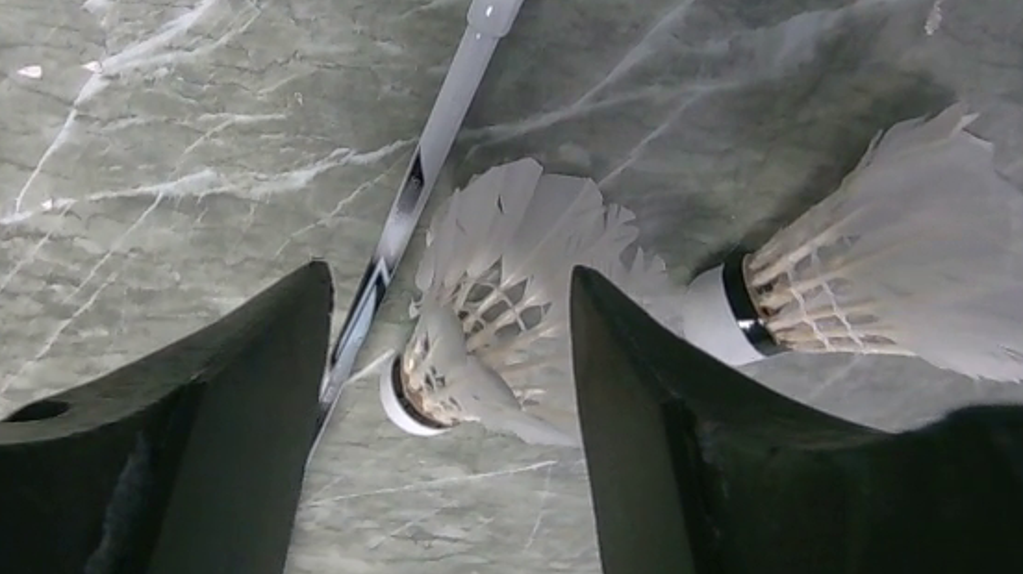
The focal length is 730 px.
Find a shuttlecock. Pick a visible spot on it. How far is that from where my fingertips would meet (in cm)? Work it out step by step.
Where the fingertips would meet: pixel (445, 282), depth ≈ 14.9 cm
Shuttlecock: pixel (916, 262), depth ≈ 14.8 cm
Forward = object depth - fingertip depth = 14.8 - 14.9 = -0.1 cm
Right of the fingertips ≈ 9.6 cm
Down from the fingertips ≈ -0.4 cm
Distance = √(forward² + right² + down²) = √((-0.1)² + 9.6² + (-0.4)²) = 9.6 cm
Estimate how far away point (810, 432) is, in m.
0.065
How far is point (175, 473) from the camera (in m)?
0.075
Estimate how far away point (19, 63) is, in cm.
15.2
